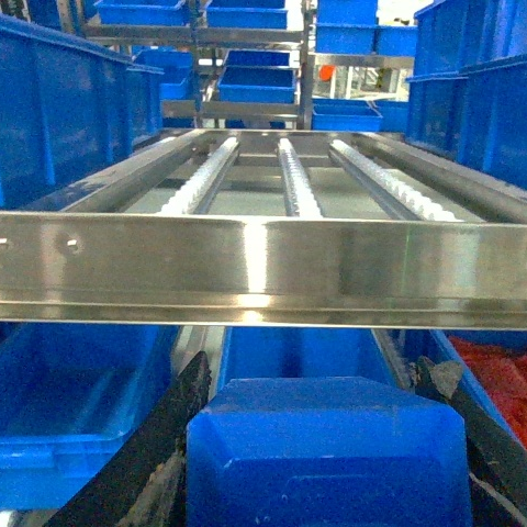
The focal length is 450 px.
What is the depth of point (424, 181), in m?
0.76
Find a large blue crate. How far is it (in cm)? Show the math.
Pixel: (355, 450)
Opposite edges: (188, 452), (464, 452)
Span in pixels = 464 − 188 = 276 px
Actual span ≈ 4.1 cm
Depth = focal length × actual span ÷ span in pixels = 450 × 4.1 ÷ 276 = 6.7 cm
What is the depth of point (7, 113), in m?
0.40
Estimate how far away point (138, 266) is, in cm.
37.0
